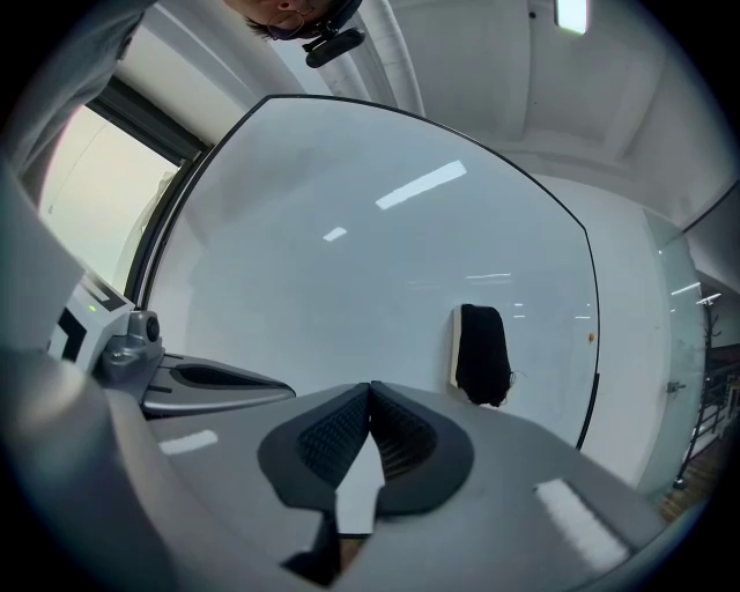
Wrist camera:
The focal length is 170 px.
> Give an estimate of the distance between the eraser at (480, 353) and pixel (338, 349). Report lengths in inches.
7.1 inches
> Give an estimate of the distance between the board at (347, 266) and pixel (324, 149). Report lengths in inches.
9.2 inches
> Give an estimate of the distance between pixel (360, 285) and pixel (420, 193). Report lengths in inches.
7.7 inches
> Give an estimate of the distance between pixel (485, 229) and pixel (416, 237). Report lengths in inches.
6.1 inches
> Tell me how far into the scene the board at (347, 266) sits, measured from the camera. Report lengths in inches.
9.0 inches
